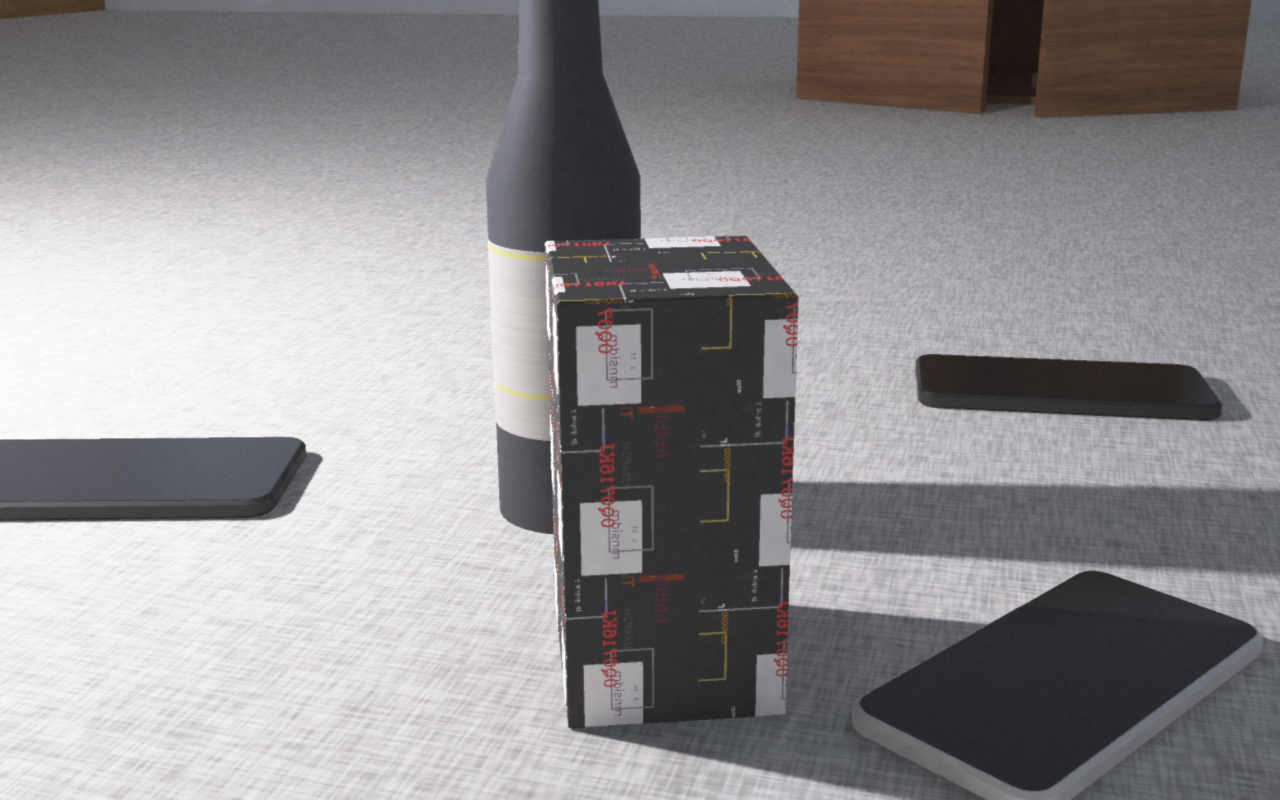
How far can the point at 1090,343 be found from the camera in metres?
0.796

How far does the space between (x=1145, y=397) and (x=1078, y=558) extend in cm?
18.5

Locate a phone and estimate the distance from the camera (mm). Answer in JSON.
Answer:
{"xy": [1065, 387], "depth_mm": 694}

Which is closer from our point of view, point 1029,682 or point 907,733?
point 907,733

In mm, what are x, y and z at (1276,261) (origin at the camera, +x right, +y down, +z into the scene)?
(458, -100, 987)

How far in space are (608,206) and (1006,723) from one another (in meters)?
0.232

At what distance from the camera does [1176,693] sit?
0.417 m

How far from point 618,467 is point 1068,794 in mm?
153

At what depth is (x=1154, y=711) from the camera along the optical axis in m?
0.408

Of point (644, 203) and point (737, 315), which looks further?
point (644, 203)

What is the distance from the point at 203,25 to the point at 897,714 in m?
3.545

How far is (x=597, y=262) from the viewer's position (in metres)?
0.415

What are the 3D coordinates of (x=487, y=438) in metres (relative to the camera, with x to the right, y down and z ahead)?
(-0.073, 0.018, 0.653)

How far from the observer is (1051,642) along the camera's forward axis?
0.447 metres

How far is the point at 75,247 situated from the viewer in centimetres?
105.6

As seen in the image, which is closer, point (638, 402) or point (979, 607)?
point (638, 402)

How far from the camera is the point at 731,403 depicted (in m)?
0.386

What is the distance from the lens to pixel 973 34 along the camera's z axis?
174.5 centimetres
